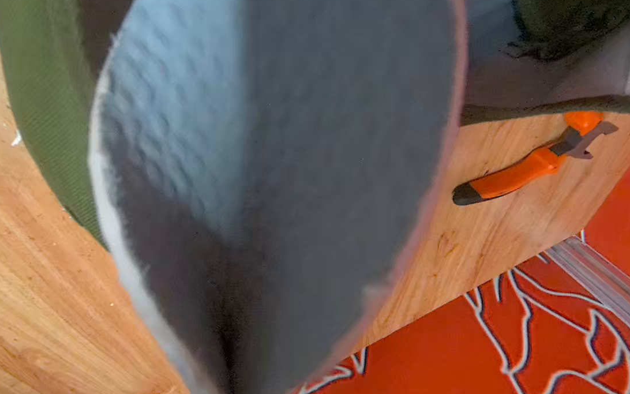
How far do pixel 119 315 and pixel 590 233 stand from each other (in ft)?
2.395

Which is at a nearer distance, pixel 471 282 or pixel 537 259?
pixel 471 282

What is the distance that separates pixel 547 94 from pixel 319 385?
0.483 metres

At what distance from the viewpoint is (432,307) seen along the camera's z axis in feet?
1.836

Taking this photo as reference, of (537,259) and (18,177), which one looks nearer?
(18,177)

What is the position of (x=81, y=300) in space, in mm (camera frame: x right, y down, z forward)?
(-140, 59, 213)

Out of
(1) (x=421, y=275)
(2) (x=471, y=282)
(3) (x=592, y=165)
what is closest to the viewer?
(1) (x=421, y=275)

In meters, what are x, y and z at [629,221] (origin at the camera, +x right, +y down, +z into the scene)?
(0.434, 0.030, 0.669)

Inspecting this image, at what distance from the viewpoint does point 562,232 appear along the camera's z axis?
24.41 inches

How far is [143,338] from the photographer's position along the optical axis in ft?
0.881

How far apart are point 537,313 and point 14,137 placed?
2.276 feet

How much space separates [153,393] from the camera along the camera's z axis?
328mm

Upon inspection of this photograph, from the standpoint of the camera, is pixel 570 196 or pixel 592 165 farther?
pixel 570 196

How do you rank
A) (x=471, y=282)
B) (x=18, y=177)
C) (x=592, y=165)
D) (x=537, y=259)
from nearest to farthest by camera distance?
(x=18, y=177) → (x=592, y=165) → (x=471, y=282) → (x=537, y=259)

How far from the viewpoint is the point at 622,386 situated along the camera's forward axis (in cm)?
60.2

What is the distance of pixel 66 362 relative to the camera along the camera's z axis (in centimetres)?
24.1

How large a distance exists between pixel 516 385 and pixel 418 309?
6.58 inches

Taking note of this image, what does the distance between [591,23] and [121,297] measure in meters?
0.278

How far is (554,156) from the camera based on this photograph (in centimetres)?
39.1

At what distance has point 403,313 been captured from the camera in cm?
52.2

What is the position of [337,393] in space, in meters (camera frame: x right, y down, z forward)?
(0.024, 0.248, 0.564)

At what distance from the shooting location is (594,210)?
623mm
